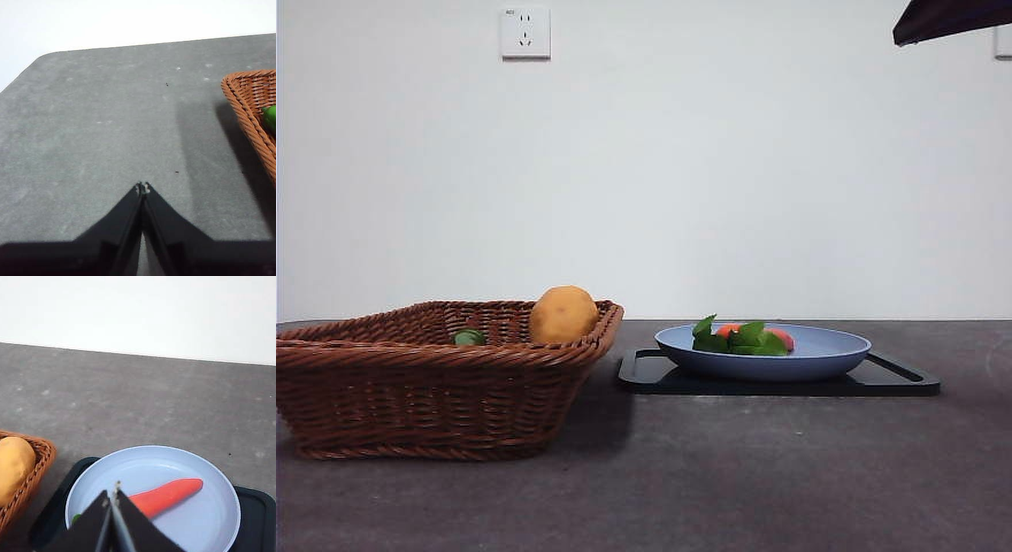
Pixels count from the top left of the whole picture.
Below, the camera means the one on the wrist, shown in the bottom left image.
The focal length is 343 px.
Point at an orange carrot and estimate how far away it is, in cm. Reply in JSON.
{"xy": [166, 497], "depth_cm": 40.7}
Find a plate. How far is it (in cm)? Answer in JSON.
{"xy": [205, 525], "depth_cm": 39.7}
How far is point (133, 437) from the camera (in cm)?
55.4
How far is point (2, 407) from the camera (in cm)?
66.9
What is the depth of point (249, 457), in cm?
49.1
